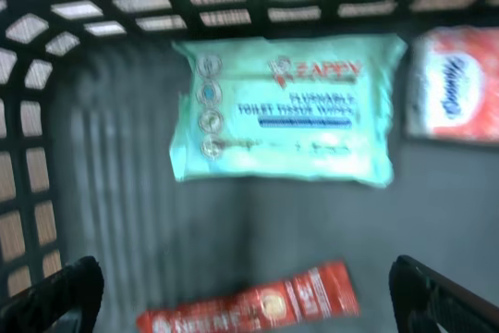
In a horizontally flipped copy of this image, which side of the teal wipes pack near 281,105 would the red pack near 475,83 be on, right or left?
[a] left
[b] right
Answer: a
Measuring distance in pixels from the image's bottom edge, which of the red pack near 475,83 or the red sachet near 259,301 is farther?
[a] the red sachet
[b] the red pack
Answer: b
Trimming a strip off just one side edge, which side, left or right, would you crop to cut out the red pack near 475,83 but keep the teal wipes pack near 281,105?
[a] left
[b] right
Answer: b
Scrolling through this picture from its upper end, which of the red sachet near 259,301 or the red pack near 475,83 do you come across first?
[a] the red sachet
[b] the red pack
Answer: b
